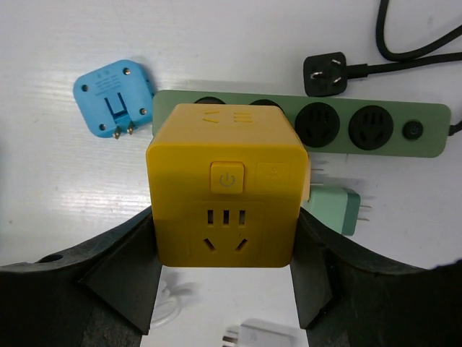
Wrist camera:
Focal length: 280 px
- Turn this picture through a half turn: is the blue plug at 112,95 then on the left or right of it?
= right
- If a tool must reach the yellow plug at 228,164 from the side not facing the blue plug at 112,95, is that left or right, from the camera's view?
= right
